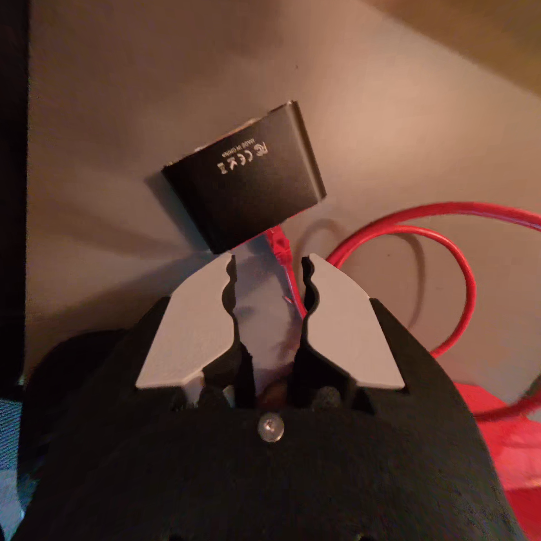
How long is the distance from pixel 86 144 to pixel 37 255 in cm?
6.7

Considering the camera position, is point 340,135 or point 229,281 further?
point 340,135

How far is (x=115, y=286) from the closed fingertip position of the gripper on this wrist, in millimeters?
98

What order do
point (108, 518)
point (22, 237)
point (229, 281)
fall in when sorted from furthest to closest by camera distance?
point (22, 237) → point (229, 281) → point (108, 518)

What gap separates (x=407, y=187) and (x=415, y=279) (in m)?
0.081

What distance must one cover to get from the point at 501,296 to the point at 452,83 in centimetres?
20.9

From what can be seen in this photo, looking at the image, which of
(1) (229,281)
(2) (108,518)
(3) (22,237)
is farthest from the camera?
(3) (22,237)

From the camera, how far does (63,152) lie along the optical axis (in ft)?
0.367

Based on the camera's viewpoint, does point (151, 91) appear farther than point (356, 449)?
Yes

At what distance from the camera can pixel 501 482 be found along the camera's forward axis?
144mm

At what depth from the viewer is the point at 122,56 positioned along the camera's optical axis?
0.343ft

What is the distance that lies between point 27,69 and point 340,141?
155mm

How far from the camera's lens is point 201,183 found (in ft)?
0.376

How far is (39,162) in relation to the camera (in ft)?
0.365

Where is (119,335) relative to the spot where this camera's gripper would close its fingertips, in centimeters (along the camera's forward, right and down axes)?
(0.4, -9.9, 5.1)

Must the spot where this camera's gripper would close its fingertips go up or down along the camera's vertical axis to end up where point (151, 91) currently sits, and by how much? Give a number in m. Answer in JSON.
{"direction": "up", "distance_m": 0.080}

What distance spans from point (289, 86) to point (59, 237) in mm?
151

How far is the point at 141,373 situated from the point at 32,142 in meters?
0.126

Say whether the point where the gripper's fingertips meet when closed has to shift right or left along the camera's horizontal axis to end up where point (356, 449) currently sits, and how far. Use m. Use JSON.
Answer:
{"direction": "right", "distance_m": 0.018}

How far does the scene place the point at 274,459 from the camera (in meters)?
0.045

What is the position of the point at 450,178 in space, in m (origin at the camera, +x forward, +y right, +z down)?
(0.169, 0.133, -0.068)

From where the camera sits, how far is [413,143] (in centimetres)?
15.3

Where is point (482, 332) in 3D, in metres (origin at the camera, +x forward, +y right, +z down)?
(0.249, 0.232, 0.068)

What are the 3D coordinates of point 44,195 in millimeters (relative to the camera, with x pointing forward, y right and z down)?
(116, -116, -38)

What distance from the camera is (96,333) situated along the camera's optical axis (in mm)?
147

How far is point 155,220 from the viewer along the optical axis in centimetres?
13.3

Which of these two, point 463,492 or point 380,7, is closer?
point 463,492
